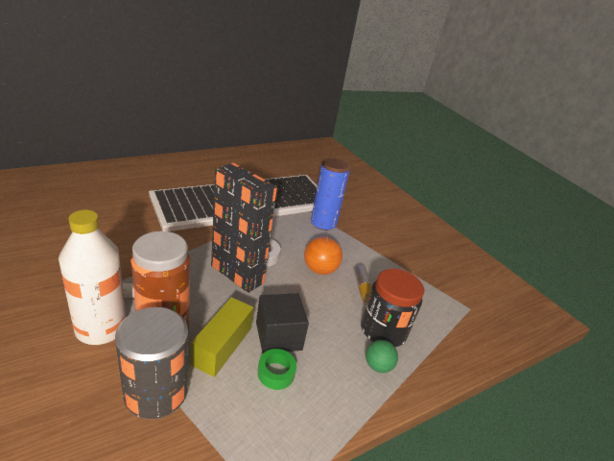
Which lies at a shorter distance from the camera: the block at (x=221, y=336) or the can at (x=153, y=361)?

the can

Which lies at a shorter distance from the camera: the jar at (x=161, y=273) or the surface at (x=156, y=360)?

the surface at (x=156, y=360)

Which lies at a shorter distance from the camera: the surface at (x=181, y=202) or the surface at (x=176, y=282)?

the surface at (x=176, y=282)

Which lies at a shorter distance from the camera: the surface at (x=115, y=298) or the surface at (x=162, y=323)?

the surface at (x=162, y=323)

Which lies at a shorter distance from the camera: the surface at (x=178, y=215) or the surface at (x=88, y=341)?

the surface at (x=88, y=341)

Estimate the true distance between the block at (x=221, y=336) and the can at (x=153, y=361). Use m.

roughly 0.126 m

